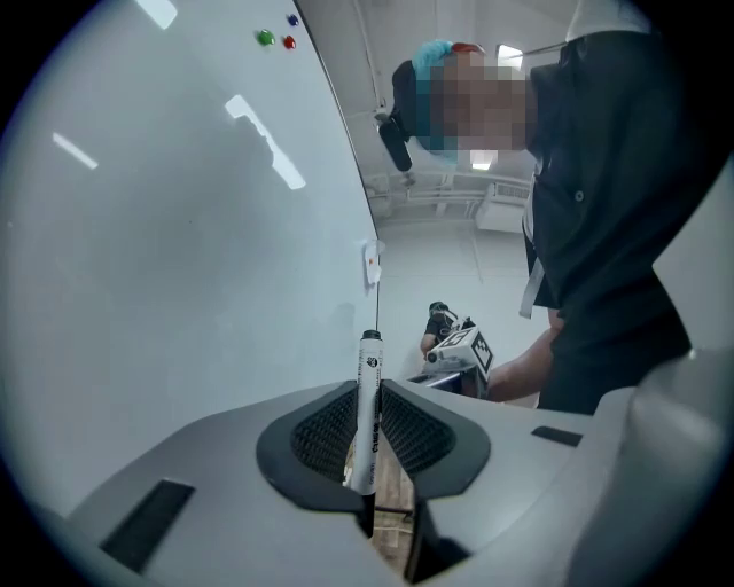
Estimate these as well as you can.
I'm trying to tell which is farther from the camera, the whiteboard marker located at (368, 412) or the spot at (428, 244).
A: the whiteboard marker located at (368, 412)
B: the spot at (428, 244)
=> B
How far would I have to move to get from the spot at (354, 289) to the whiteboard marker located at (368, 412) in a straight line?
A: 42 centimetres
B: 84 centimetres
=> A
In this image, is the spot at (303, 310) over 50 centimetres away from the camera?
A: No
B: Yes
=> A
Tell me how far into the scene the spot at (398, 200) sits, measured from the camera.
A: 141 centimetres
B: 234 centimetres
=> B
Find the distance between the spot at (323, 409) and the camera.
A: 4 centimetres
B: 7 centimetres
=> B
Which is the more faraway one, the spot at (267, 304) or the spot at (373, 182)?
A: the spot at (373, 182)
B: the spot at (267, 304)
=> A
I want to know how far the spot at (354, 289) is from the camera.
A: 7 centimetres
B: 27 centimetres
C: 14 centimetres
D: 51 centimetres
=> D
